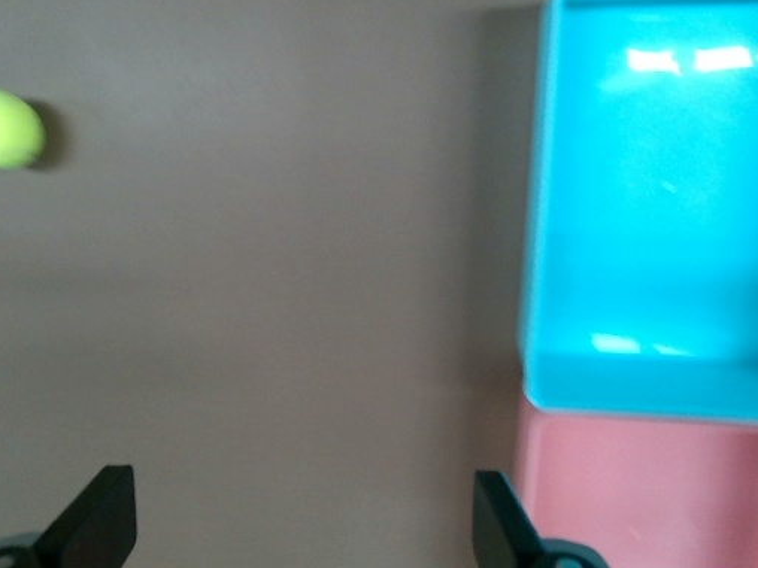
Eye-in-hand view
my fingertips and the blue bin at pixel x=673, y=291, less than 20 centimetres apart? (yes/no) no
